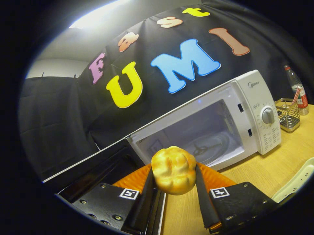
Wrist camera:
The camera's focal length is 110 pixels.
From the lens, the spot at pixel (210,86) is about 48cm away.
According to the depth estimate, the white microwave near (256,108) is 15cm from the camera.
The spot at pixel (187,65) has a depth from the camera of 51cm.
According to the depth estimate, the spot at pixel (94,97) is 83cm from the camera.
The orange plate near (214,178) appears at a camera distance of 8cm.
